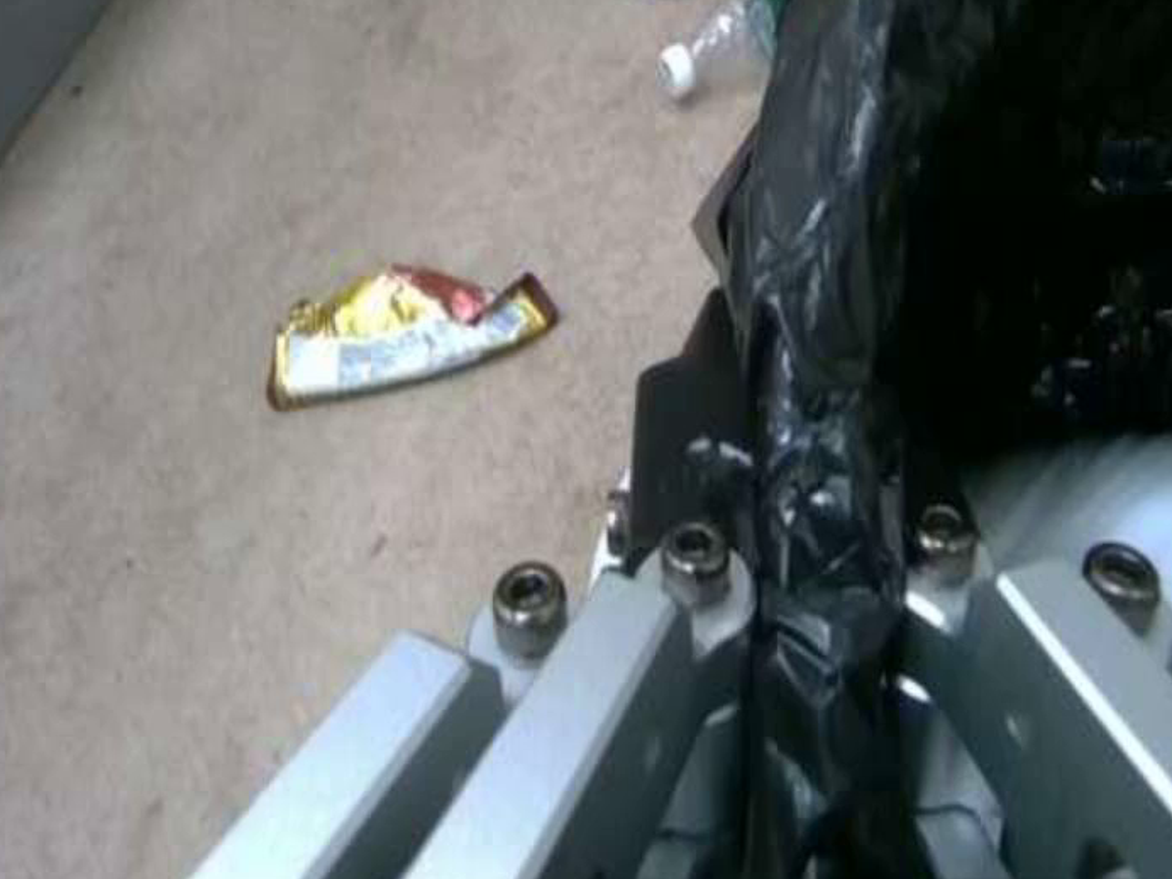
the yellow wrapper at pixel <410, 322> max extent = 19.5 cm
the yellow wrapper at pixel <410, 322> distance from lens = 59.3 cm
